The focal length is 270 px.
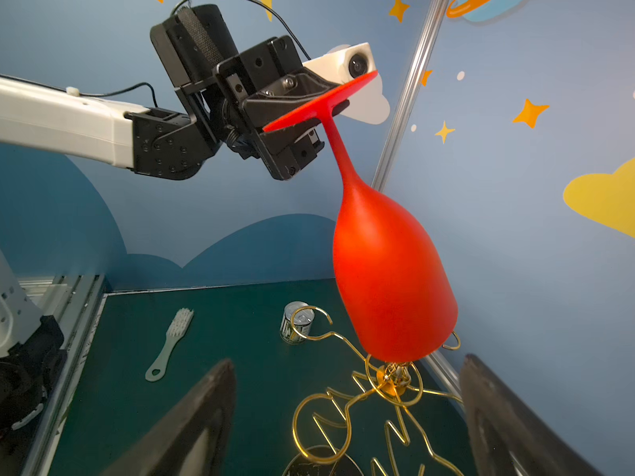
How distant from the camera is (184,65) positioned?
0.272 m

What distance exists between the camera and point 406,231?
0.580 ft

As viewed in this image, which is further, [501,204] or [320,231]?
[320,231]

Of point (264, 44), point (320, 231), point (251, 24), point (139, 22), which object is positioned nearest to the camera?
point (264, 44)

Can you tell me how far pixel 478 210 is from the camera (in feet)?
1.930

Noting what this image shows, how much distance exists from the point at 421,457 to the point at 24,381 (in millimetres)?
658

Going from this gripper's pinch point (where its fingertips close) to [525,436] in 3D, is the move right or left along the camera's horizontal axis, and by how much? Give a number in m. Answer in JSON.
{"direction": "right", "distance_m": 0.040}

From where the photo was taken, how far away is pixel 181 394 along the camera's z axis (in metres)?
0.543

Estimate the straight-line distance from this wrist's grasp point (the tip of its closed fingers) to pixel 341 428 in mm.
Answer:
542

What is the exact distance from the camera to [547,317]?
47.0 centimetres

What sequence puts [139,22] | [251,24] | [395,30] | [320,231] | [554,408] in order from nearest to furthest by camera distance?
[554,408], [139,22], [251,24], [395,30], [320,231]

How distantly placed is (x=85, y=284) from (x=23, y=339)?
32.8cm

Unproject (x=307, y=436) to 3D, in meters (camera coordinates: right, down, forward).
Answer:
(-0.013, 0.340, 0.524)

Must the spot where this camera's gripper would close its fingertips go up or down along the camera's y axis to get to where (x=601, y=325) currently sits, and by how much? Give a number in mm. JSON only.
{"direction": "down", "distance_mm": 90}

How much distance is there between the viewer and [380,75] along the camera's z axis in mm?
724

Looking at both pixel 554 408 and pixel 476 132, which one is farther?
pixel 476 132

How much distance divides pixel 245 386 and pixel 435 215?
23.05 inches

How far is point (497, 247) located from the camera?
0.548 m

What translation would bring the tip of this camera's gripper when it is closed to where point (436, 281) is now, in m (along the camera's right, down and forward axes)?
(0.075, -0.016, 0.084)

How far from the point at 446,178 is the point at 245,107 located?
597 mm

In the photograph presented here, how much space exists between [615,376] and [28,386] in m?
0.892

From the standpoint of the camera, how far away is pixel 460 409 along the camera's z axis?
2.023 ft

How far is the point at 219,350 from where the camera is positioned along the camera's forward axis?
63.4 centimetres

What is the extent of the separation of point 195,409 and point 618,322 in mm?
597

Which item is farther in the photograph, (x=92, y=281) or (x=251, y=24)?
(x=92, y=281)

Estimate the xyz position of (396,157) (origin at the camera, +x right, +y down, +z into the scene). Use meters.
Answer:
(0.260, -0.246, 0.834)

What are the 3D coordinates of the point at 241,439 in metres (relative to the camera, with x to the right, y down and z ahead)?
(-0.126, 0.321, 0.501)
